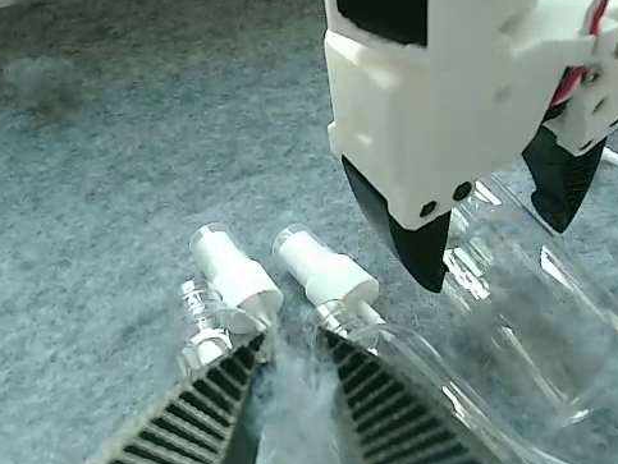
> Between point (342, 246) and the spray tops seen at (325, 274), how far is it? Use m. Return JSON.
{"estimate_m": 0.033}
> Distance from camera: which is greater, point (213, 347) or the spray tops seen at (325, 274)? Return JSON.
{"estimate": "spray tops seen at (325, 274)"}
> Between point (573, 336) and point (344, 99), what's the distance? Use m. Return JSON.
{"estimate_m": 0.131}
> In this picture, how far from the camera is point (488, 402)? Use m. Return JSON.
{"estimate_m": 0.195}
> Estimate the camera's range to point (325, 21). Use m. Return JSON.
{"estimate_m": 0.356}
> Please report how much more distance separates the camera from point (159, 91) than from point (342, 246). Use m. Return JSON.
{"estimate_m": 0.080}
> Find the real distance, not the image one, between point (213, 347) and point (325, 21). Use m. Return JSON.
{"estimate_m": 0.244}
